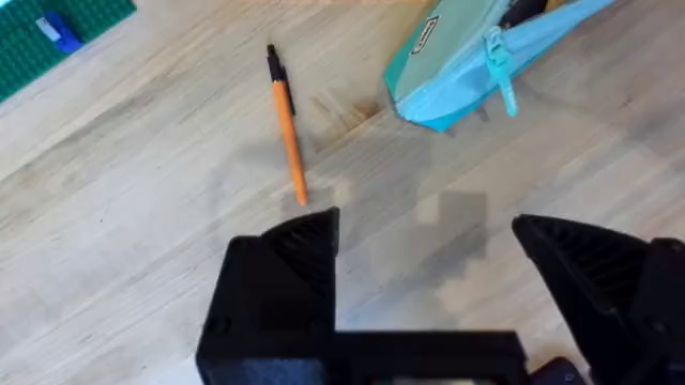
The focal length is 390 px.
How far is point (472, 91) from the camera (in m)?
0.314
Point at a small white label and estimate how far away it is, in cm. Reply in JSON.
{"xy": [431, 22], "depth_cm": 31.7}
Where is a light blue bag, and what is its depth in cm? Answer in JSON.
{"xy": [460, 59], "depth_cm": 26.9}
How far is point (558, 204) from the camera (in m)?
0.366
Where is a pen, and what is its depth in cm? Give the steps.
Position in the image: (279, 76)
Endpoints: (271, 44), (305, 205)
Size in the image = sqrt((305 - 271)^2 + (205 - 44)^2) = 165 px
Physical size ≈ 14.7 cm
Distance = focal length * physical size / size in the image = 390 * 14.7 / 165 = 34.7 cm
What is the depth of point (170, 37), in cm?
35.2
